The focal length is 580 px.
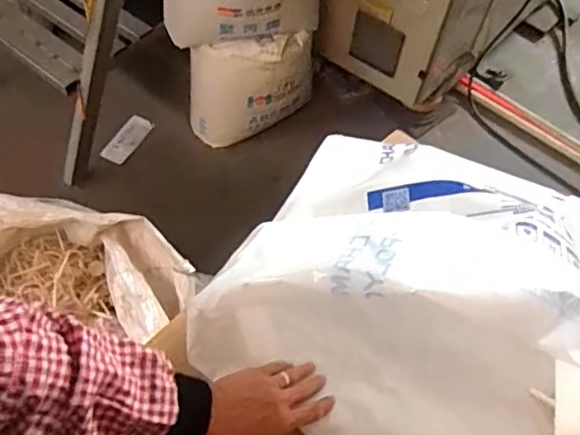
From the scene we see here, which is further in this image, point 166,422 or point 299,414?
point 299,414

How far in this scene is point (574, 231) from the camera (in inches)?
28.45

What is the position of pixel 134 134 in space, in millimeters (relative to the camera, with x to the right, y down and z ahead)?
(-487, -259, 1796)

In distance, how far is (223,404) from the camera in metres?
0.556

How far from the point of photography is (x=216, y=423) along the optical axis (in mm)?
544

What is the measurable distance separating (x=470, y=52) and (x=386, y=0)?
1.422 feet

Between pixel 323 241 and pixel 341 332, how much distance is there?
0.674 feet

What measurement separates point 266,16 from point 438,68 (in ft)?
1.835

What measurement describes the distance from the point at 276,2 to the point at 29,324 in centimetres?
116.5

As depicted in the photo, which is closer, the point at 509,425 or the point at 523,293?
the point at 523,293

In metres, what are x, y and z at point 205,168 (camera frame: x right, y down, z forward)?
(-0.279, -0.159, 1.892)

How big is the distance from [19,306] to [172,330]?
27.5 centimetres

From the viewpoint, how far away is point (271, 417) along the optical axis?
1.888 ft

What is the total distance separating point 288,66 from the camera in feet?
5.150

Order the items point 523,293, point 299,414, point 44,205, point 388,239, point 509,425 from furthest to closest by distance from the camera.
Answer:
point 44,205 > point 509,425 > point 299,414 > point 388,239 > point 523,293

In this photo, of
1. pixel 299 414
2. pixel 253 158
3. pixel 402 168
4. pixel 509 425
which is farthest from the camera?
pixel 253 158

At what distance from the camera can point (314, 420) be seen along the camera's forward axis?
613 millimetres

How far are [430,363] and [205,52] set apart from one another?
1135 mm

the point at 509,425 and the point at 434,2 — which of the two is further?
the point at 434,2

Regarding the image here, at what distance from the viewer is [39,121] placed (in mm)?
1786

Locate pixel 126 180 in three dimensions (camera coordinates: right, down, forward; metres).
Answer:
(-0.525, -0.119, 1.847)

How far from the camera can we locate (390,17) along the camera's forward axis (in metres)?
1.501

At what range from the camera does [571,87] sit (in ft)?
6.859
